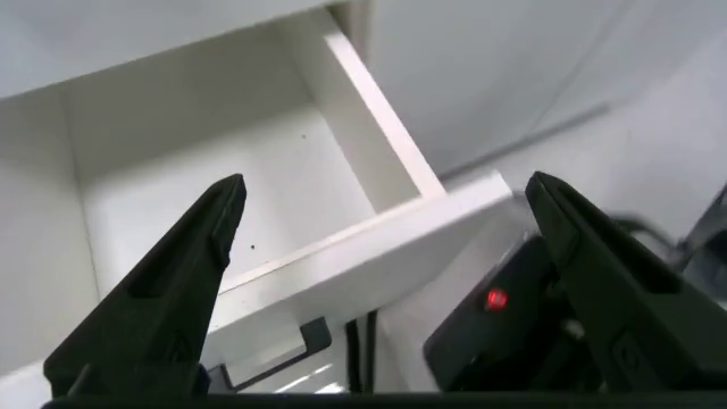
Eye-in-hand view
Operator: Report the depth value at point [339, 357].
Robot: 68.3 cm
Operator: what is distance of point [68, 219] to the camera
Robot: 36.0 cm
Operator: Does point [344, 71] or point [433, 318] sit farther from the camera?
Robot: Point [433, 318]
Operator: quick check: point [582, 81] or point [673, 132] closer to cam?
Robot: Point [582, 81]
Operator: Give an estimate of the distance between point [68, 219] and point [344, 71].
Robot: 30.2 cm
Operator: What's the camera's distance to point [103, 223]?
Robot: 39.1 cm
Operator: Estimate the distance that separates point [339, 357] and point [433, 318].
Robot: 19.1 cm
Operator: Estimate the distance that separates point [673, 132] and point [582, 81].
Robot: 52.0 cm
